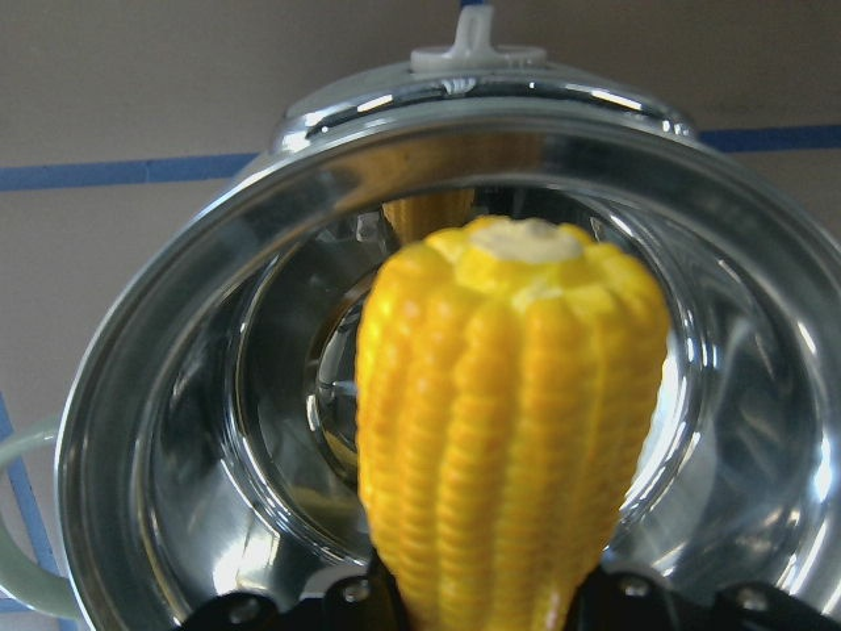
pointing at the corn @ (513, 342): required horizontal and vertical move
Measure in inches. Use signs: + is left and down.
-0.1, -2.4
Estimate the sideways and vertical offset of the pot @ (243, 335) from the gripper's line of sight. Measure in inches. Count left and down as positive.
3.2, -1.7
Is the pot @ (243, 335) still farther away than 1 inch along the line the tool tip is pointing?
Yes
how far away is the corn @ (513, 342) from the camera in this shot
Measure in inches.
3.8
